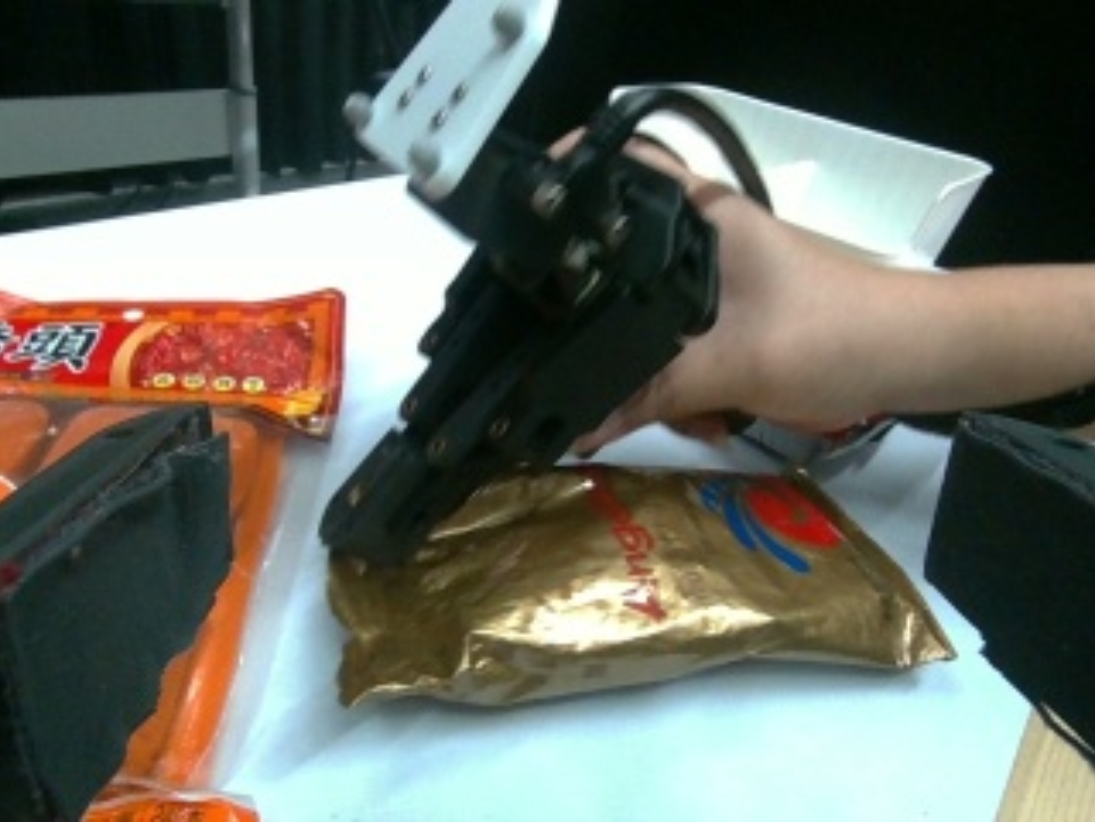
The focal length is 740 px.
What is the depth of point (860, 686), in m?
0.22
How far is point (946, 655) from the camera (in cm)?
22.1
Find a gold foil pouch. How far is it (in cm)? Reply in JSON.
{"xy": [638, 580], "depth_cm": 20.9}
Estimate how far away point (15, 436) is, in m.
0.23
